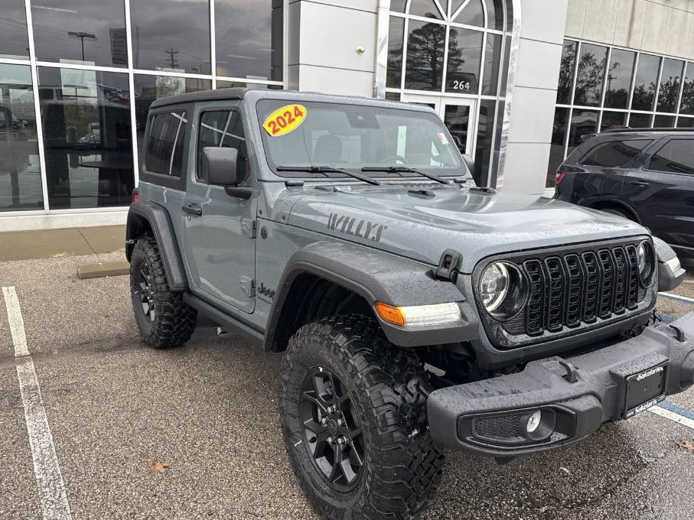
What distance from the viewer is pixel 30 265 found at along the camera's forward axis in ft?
23.4

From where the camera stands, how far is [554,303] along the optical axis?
238cm

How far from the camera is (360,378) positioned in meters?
2.25

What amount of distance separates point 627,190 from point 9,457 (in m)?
7.22

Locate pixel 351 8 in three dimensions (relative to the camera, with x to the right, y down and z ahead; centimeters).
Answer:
(8, -449, 996)

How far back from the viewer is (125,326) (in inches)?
204

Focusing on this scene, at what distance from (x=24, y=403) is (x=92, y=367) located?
2.08 feet

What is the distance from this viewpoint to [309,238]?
288 cm

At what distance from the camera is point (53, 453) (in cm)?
311

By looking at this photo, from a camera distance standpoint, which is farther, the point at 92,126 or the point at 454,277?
the point at 92,126

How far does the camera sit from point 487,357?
225 cm

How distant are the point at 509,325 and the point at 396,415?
1.96 ft

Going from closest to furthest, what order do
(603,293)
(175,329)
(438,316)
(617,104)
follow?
(438,316) → (603,293) → (175,329) → (617,104)

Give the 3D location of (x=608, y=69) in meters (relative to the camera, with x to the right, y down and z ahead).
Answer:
(7.25, -5.28, 15.26)

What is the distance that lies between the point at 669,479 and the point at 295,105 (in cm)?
301

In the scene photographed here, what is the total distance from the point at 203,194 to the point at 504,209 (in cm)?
204

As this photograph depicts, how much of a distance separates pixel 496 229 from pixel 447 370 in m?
0.67

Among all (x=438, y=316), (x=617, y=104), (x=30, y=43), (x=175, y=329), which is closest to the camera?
(x=438, y=316)

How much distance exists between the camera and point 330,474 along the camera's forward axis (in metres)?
2.56

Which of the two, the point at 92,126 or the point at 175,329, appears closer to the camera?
the point at 175,329

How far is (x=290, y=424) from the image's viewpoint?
2742 millimetres

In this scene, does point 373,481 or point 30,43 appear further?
point 30,43

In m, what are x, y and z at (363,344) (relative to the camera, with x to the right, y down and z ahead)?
(0.07, 0.36, 2.35)
